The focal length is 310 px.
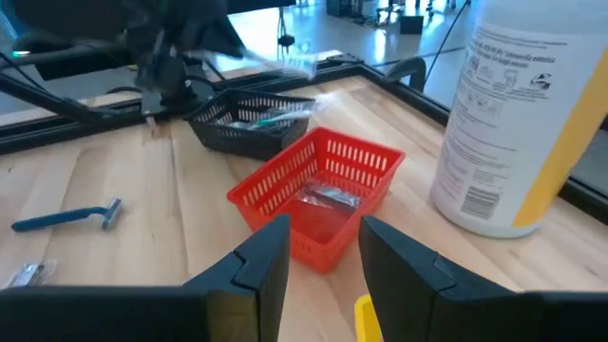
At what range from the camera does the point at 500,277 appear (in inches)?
10.20

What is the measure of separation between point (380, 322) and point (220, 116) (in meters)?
0.45

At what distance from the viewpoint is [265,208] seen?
32.3 cm

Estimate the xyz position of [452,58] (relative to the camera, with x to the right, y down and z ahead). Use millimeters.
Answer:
(1523, -1147, 3079)

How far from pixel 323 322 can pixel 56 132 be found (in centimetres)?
51.4

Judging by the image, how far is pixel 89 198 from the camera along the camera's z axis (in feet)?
1.24

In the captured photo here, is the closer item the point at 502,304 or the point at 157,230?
the point at 502,304

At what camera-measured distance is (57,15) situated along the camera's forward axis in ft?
0.67

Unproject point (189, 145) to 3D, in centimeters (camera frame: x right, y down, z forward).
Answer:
(-16.9, -4.0, 46.3)

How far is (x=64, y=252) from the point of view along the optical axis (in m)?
0.31

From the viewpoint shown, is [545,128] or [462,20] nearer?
[545,128]

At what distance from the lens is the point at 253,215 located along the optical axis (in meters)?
0.27

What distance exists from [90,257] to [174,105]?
0.30m

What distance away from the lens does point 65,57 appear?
0.71 meters

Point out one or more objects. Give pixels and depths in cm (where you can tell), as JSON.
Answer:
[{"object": "tall white can", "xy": [518, 113], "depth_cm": 22.0}, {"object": "red mesh bin", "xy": [317, 222]}]

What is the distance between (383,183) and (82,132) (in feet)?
1.62

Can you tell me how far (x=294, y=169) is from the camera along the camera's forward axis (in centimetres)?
35.1

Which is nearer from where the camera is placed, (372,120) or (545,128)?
(545,128)
